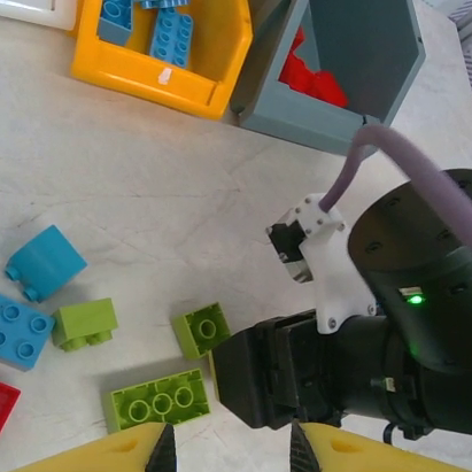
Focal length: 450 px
In this image, the farther of the orange bin near [215, 71] and the cyan brick near [44, 262] from the gripper's fingertips is the orange bin.
direction to move the long green brick near [160, 401] to reach the cyan brick near [44, 262], left or right: left
Vertical direction in the photo, the orange bin near [215, 71] to the long green brick near [160, 401]: down.
